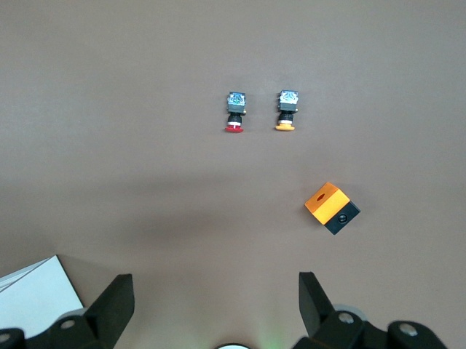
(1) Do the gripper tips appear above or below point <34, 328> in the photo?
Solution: above
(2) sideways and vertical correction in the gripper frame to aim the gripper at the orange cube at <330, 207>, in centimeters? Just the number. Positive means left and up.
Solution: (-20.4, -4.8)
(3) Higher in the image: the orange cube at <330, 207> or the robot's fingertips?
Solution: the orange cube at <330, 207>
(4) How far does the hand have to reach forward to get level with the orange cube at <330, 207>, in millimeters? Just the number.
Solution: 385
